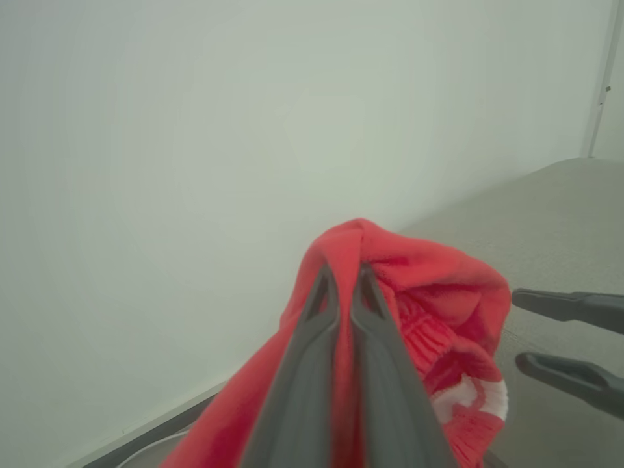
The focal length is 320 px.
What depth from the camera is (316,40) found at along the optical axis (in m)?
0.63

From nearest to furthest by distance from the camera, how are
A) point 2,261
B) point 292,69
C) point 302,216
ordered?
point 2,261 → point 292,69 → point 302,216

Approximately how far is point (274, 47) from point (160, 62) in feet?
0.65

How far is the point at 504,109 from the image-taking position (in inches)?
39.92

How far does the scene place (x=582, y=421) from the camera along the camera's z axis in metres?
0.33

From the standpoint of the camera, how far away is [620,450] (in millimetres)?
310

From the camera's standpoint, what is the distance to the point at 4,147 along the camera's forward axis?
455 millimetres

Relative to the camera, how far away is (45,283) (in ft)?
1.73

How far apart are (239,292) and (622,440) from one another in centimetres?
68.1

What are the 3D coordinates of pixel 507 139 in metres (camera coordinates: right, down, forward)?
(0.713, -0.349, 1.090)

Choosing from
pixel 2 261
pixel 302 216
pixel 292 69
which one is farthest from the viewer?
pixel 302 216

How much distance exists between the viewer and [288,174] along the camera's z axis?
0.69m

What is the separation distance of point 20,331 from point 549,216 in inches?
42.88

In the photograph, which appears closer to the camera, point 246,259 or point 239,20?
point 239,20

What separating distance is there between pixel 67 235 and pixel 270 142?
0.37 metres

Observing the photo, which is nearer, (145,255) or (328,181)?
(145,255)

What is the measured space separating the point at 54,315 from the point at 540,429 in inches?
29.38

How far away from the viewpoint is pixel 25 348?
538 millimetres

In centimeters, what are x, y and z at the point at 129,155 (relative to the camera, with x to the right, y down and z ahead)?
(-28.5, -12.4, 53.6)

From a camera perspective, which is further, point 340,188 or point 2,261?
point 340,188

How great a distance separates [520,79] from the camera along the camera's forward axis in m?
0.99

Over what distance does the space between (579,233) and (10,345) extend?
1.09m

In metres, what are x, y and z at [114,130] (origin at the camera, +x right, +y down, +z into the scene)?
(-0.297, -0.156, 0.515)
